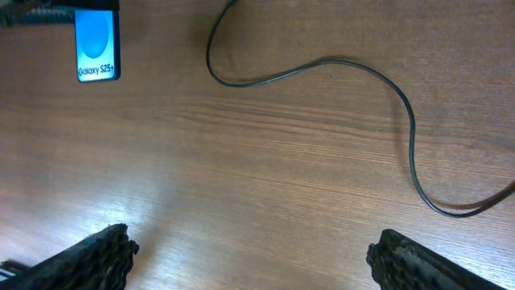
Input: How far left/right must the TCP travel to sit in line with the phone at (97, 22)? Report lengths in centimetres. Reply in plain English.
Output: Relative to the jaws, the side-to-side position of the phone at (97, 22) is 18.5 centimetres left.
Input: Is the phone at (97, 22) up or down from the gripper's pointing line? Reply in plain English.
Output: In the tool frame, pointing straight at the phone at (97, 22) requires the gripper to move up.
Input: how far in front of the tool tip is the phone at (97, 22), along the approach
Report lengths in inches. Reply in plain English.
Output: The fingertips would come level with the phone at (97, 22) after a forward move of 10.2 inches.
